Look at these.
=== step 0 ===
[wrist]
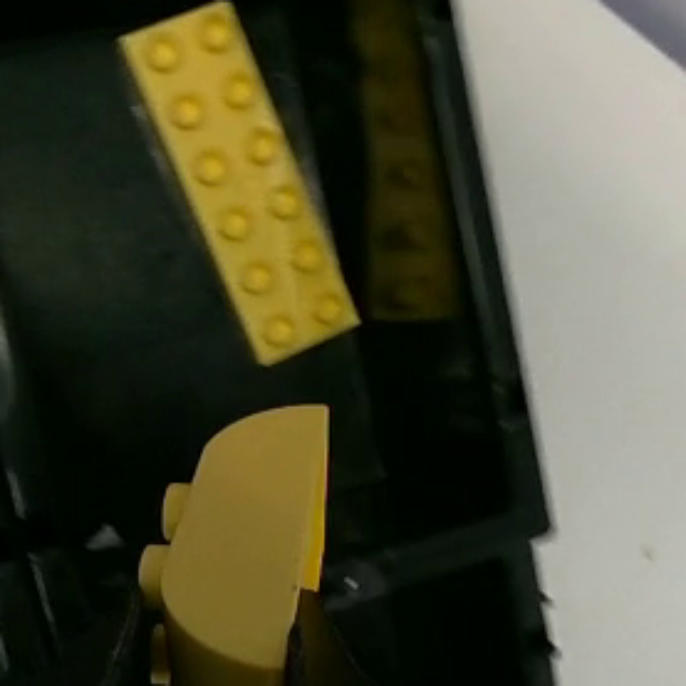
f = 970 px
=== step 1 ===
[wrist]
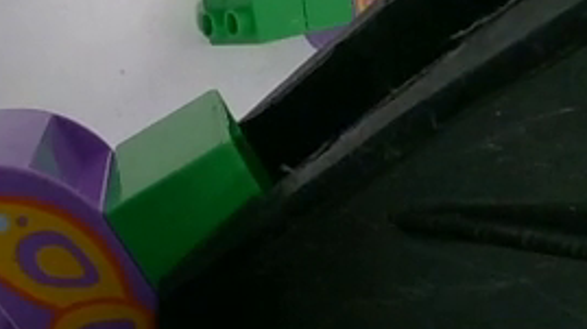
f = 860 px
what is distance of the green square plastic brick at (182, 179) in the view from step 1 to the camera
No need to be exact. 11 cm.
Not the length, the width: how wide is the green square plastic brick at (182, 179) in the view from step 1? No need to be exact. 2 cm
